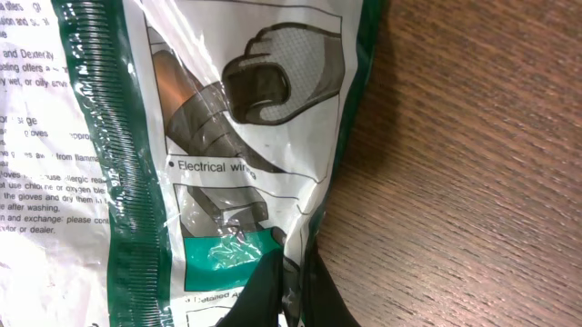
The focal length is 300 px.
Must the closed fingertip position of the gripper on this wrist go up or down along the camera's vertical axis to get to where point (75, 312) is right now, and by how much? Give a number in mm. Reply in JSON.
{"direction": "down", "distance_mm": 18}

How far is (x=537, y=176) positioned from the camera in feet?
0.24

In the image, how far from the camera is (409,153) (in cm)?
7.8

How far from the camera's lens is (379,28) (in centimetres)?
7.0

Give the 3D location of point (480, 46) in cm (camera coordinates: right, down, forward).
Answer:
(4.4, -2.7, 6.7)

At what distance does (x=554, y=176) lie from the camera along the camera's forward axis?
7.2 cm

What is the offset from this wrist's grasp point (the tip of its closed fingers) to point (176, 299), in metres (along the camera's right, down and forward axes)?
(-0.036, 0.010, 0.000)

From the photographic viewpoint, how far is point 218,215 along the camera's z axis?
84 mm

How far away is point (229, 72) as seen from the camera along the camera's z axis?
0.07 metres

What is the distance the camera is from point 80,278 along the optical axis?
101 mm

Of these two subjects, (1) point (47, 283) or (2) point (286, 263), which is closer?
(2) point (286, 263)

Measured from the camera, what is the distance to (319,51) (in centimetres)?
6.6

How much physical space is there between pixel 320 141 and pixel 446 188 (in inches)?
1.45

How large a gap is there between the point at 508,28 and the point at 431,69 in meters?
0.02

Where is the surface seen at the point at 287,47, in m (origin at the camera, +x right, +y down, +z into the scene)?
(0.000, -0.026, 0.066)

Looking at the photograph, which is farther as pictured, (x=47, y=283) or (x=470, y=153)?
(x=47, y=283)

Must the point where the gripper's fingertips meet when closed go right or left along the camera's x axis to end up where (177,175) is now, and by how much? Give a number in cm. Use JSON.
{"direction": "left", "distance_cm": 3.1}

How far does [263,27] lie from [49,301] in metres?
0.12

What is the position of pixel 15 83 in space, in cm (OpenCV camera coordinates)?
(-7.9, -2.3, 8.5)

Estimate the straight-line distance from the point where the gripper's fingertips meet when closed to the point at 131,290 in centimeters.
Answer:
5.1

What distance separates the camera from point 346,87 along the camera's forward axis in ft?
0.23

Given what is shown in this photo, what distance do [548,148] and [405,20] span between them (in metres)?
0.05

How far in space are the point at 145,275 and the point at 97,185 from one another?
3.2cm

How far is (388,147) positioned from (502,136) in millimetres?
27

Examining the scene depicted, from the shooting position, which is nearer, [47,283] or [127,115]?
[127,115]
